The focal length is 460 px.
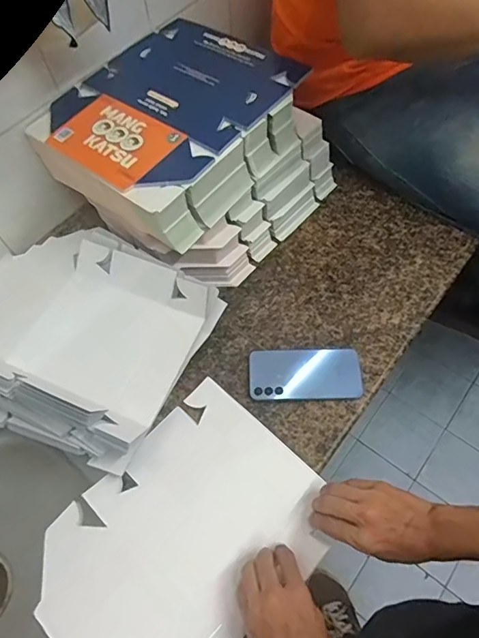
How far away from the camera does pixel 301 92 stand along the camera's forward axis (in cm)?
78.1

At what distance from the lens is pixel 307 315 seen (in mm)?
713

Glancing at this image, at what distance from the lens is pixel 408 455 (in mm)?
1384

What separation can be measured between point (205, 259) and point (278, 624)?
479mm

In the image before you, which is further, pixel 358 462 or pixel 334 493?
pixel 358 462

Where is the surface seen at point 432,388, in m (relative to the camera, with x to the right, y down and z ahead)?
(0.631, 0.229, 1.493)

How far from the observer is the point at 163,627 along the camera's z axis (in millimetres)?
514

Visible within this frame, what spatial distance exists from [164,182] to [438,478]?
3.952 feet

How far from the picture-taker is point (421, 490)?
1.34m

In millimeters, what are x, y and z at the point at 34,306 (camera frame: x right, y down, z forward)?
(-312, -19, 694)

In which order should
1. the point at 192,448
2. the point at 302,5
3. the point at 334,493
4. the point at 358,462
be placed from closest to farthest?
the point at 334,493
the point at 192,448
the point at 302,5
the point at 358,462

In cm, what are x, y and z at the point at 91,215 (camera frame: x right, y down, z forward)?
(-27.3, -19.1, 84.3)

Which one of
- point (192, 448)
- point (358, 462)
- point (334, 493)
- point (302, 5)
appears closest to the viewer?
point (334, 493)

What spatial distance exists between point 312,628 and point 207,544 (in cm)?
16.2

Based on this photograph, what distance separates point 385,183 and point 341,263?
0.583 feet

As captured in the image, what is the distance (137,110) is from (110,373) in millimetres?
374

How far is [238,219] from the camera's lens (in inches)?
28.22

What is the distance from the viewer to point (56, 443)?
1.926 feet

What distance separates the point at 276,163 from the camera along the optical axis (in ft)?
2.38

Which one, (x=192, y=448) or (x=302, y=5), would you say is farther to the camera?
(x=302, y=5)

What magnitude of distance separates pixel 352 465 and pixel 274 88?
1.12m

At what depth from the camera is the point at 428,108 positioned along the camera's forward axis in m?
0.68
